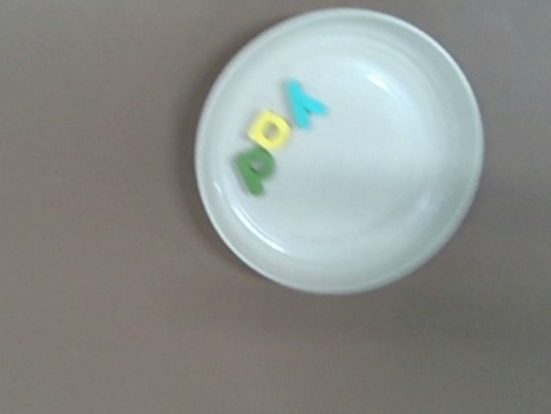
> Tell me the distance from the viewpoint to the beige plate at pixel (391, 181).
Approx. 485mm.
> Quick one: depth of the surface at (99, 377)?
Approx. 503mm.
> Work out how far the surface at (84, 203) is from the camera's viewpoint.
Approx. 463mm.
